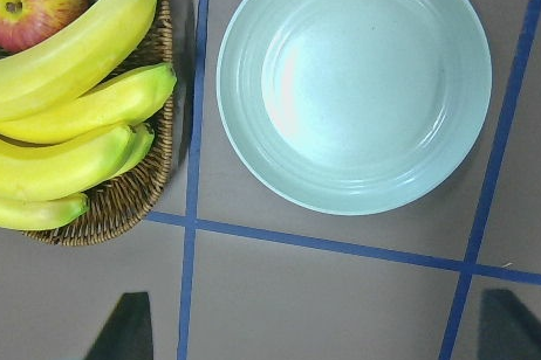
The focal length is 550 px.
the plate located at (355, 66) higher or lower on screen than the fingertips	Higher
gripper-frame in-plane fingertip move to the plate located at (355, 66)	Right by 42 millimetres, up by 62 millimetres
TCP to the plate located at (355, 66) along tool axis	267 millimetres
